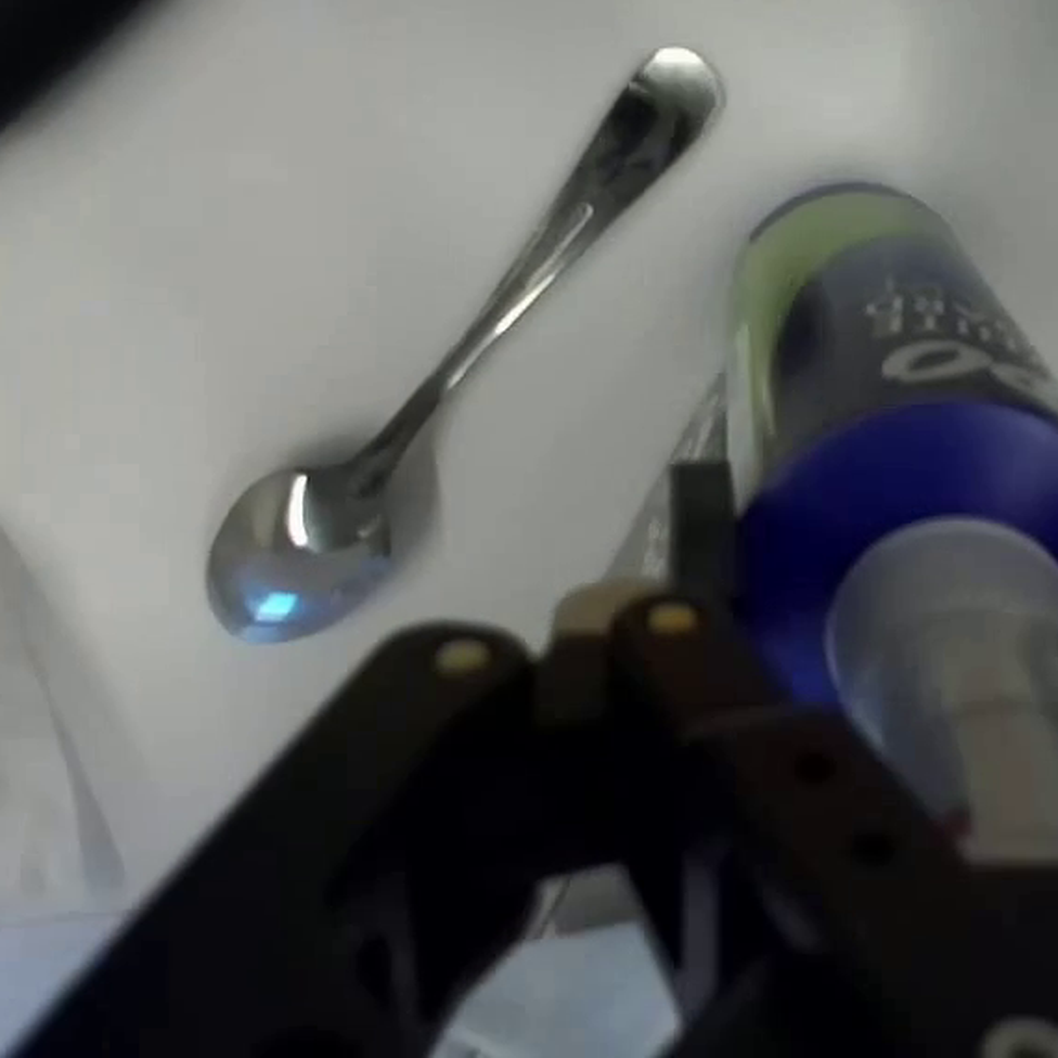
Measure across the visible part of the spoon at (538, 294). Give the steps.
Real size ≈ 16.8 cm
Edge pixels: (228, 628), (720, 99)
Apparent size = √((720 − 228)² + (628 − 99)²) = 722 px
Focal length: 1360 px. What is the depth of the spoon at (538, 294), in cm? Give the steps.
Distance = focal length × real size ÷ apparent size = 1360 × 16.8 ÷ 722 = 31.6 cm
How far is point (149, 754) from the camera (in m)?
0.35
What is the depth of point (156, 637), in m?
0.34
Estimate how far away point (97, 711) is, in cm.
34.8
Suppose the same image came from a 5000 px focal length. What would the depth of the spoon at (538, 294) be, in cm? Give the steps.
Distance = focal length × real size ÷ apparent size = 5000 × 16.8 ÷ 722 = 116.3 cm
